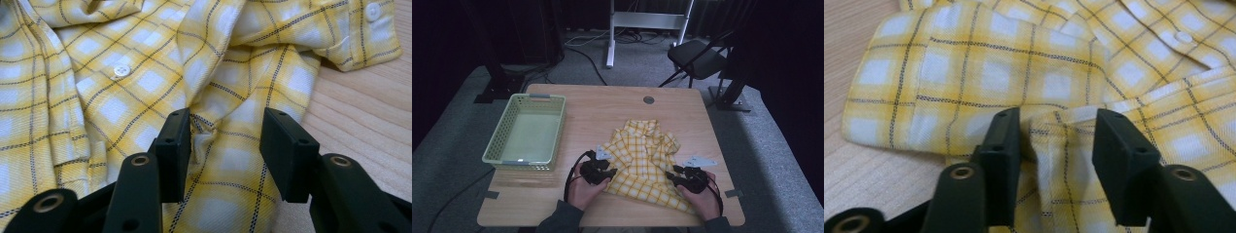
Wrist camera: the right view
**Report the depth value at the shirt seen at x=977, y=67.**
Approx. 0.126 meters.

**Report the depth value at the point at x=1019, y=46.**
Approx. 0.129 meters.

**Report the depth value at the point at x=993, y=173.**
Approx. 0.074 meters.

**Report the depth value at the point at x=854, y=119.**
Approx. 0.123 meters.

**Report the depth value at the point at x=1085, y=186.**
Approx. 0.101 meters.

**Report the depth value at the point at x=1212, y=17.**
Approx. 0.180 meters.

